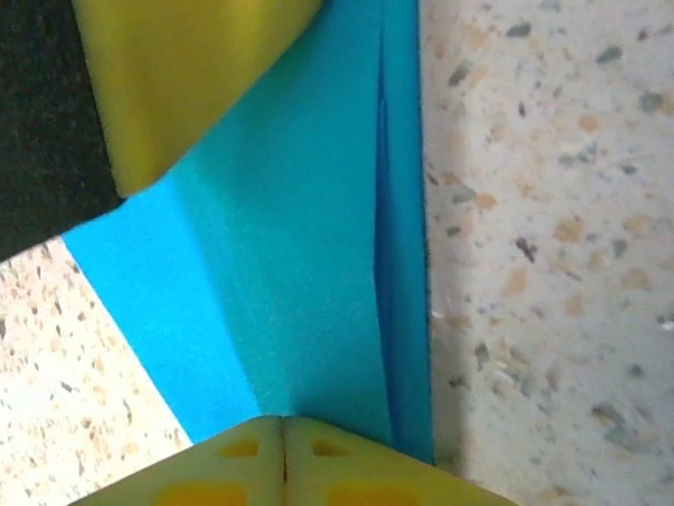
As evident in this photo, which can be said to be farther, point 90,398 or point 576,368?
point 90,398

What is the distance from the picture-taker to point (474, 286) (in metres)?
0.078

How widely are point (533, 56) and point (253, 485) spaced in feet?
0.193

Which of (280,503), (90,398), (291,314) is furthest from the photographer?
(90,398)

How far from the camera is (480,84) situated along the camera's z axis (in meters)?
0.073

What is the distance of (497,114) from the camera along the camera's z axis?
2.87 inches

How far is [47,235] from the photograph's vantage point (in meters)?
0.067

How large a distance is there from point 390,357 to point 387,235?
1.6cm

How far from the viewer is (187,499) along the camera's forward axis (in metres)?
0.072

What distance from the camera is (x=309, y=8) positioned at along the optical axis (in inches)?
3.00

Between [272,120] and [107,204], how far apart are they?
0.029m

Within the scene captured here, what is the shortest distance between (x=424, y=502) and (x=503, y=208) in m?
0.035

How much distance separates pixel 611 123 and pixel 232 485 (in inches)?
2.32

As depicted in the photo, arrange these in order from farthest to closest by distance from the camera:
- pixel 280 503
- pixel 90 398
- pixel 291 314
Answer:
pixel 90 398 → pixel 291 314 → pixel 280 503

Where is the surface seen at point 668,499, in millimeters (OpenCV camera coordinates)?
(35, 26, 69)

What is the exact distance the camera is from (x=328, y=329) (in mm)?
87

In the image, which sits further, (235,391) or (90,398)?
(90,398)

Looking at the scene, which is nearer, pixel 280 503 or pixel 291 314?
pixel 280 503

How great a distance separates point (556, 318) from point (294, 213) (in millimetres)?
37

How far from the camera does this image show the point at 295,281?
89 mm

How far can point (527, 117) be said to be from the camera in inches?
2.80

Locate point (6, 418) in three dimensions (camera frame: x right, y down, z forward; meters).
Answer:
(-0.084, 0.042, 0.148)

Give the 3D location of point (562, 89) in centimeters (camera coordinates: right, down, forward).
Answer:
(2.5, -1.8, 6.9)
